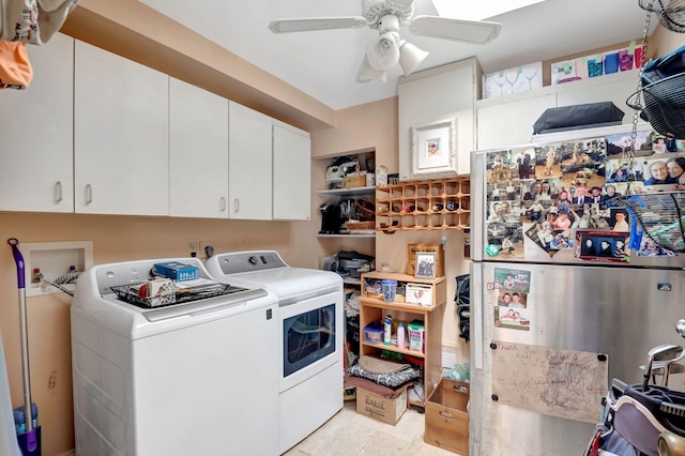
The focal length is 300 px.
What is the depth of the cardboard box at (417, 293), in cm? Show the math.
Edge pixels: (405, 294), (432, 294)
Real size ~ 21.4 cm
Size in pixels = 432 - 405 = 27 px
Distance = focal length * real size / size in pixels = 300 * 21.4 / 27 = 237.8 cm
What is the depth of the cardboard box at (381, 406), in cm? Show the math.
Edge pixels: (355, 406), (407, 406)
Real size ~ 38.1 cm
Size in pixels = 407 - 355 = 52 px
Distance = focal length * real size / size in pixels = 300 * 38.1 / 52 = 219.8 cm
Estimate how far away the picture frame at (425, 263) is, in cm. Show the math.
Edge pixels: (425, 251), (425, 278)
Real size ~ 21.6 cm
Size in pixels = 278 - 251 = 27 px
Distance = focal length * real size / size in pixels = 300 * 21.6 / 27 = 240.0 cm
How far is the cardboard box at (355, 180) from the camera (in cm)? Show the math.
Edge pixels: (344, 180), (366, 180)
Real size ~ 21.7 cm
Size in pixels = 366 - 344 = 22 px
Distance = focal length * real size / size in pixels = 300 * 21.7 / 22 = 295.9 cm
